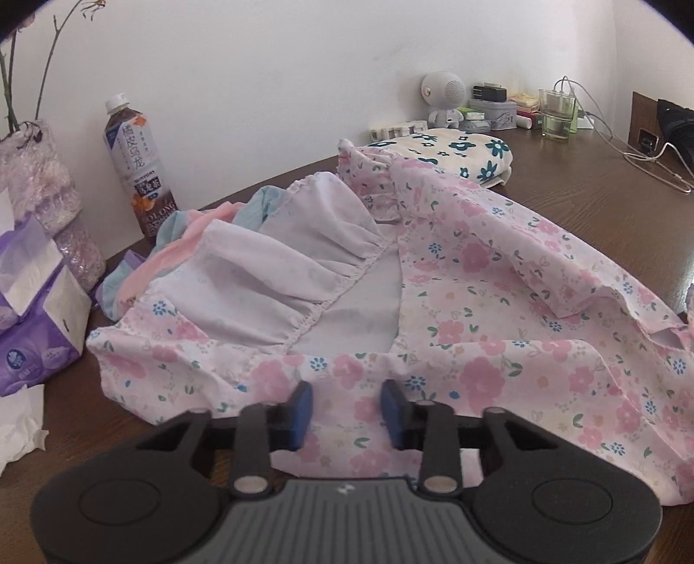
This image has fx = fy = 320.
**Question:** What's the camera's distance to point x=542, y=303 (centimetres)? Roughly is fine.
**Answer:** 18 centimetres

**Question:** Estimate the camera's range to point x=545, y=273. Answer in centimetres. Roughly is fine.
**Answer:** 16 centimetres

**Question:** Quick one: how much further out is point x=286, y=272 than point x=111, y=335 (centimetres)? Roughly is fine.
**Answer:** 7 centimetres

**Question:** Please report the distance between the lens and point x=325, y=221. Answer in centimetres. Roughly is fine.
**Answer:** 25 centimetres

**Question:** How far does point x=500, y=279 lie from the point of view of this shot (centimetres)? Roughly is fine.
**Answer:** 19 centimetres

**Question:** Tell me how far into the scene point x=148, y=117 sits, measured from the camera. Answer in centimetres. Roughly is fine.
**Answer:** 32 centimetres

